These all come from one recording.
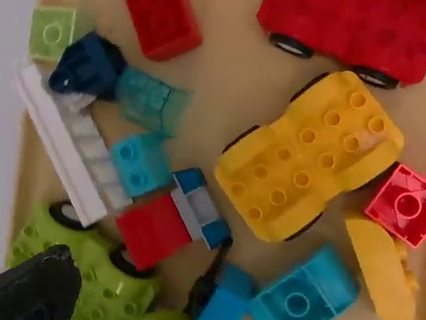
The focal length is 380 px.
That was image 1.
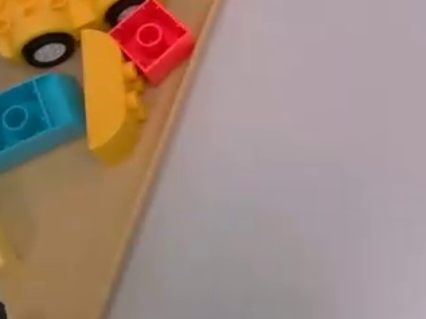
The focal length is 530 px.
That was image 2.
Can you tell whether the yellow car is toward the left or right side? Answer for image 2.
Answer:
left
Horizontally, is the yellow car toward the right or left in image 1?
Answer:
right
